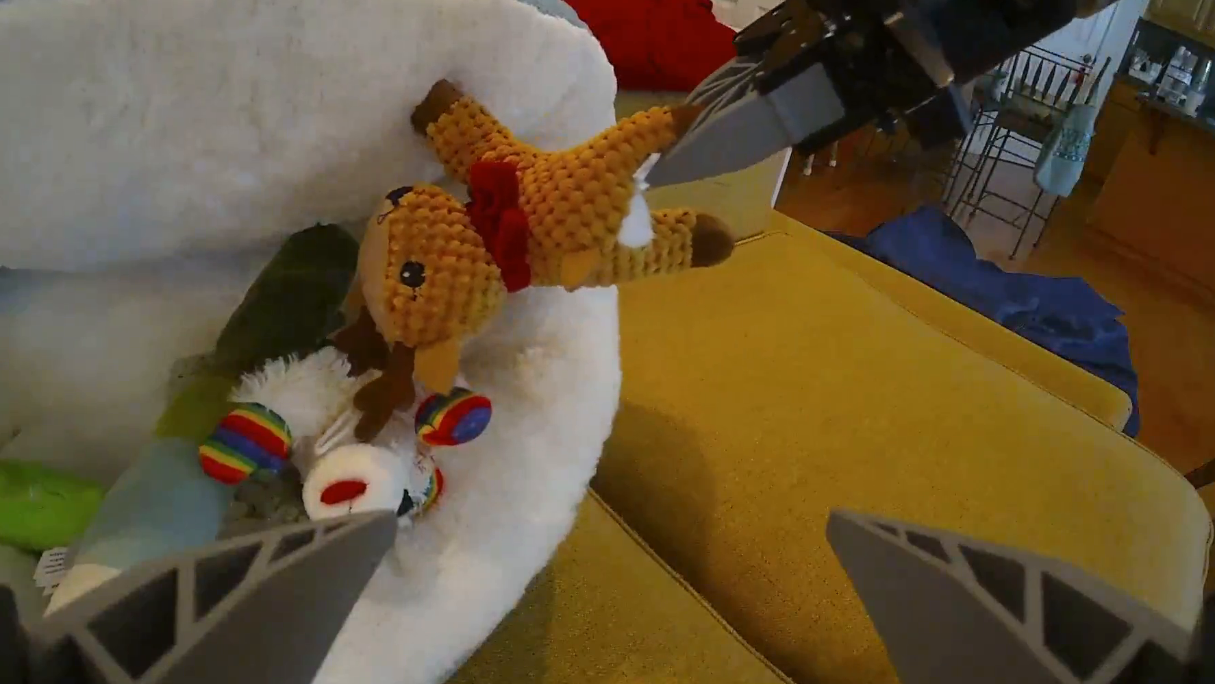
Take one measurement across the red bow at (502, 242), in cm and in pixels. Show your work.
Real span ≈ 5.4 cm
Opposite edges: (486, 160), (512, 292)
Span in pixels = √((512 - 486)² + (292 - 160)²) = 135 px
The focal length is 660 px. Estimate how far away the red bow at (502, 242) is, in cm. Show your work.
Depth = focal length · real span / span in pixels = 660 · 5.4 / 135 = 26.4 cm
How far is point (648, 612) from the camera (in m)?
0.416
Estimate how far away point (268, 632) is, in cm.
7.9
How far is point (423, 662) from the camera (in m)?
0.269
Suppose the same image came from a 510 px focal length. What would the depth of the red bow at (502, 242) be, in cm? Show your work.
Depth = focal length · real span / span in pixels = 510 · 5.4 / 135 = 20.4 cm
